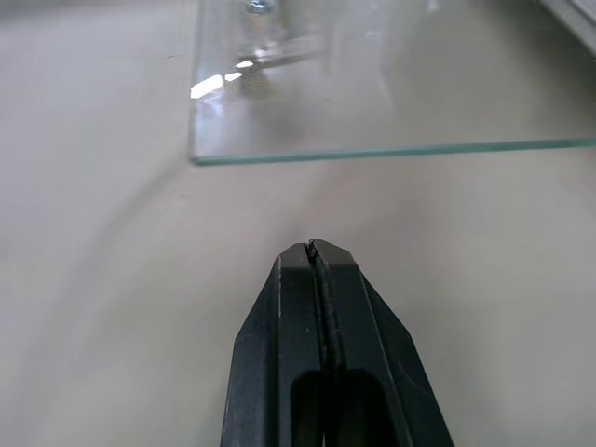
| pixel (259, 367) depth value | 0.059 m |
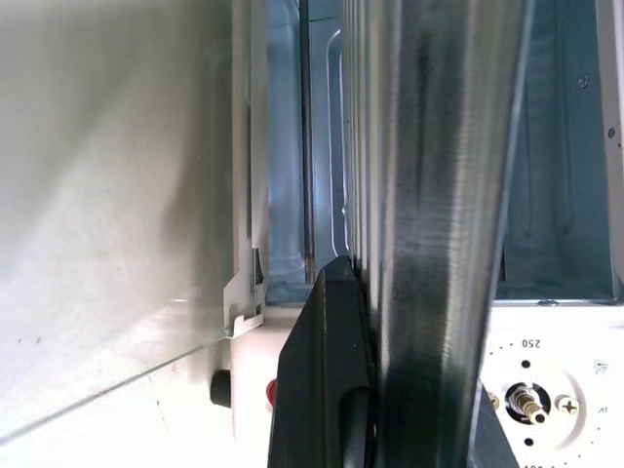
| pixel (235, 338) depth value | 0.179 m |
